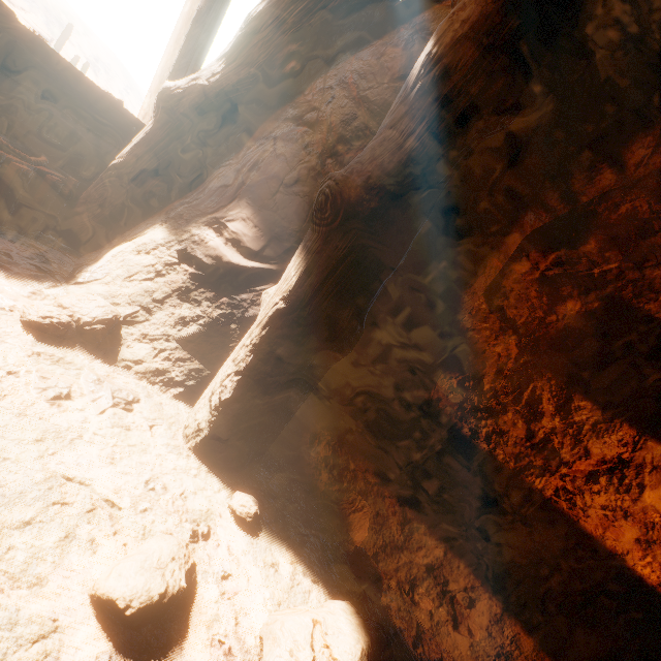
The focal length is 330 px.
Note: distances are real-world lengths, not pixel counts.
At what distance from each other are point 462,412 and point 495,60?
1.45 m

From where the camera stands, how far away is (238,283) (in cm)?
186

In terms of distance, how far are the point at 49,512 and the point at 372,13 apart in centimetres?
280

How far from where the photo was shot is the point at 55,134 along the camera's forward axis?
2273mm

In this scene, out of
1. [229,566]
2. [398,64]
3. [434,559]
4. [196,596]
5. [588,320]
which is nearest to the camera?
[196,596]

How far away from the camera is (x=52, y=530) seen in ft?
2.92

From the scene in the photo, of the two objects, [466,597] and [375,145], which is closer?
[375,145]

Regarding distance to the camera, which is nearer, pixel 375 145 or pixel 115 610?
pixel 115 610

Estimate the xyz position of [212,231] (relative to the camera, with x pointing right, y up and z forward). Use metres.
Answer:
(-0.69, 0.58, 1.93)

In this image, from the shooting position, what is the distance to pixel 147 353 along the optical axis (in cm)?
171

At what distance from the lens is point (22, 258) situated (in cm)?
184

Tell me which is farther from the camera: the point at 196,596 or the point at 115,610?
the point at 196,596

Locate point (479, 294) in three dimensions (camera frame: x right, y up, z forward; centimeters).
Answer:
(75, 18, 166)

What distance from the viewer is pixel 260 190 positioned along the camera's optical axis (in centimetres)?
196

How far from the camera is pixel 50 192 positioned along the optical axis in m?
2.18

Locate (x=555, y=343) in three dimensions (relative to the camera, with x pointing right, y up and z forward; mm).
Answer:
(1019, -59, 1499)

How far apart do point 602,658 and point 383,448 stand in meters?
1.16

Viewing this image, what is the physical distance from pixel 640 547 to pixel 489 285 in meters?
1.23

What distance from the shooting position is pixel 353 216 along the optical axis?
1288 millimetres

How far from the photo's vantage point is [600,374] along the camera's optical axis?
1.44 metres

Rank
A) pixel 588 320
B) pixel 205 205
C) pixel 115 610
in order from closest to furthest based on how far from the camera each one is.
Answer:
pixel 115 610 < pixel 588 320 < pixel 205 205

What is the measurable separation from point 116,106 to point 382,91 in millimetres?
2025

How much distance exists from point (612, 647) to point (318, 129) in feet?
9.10
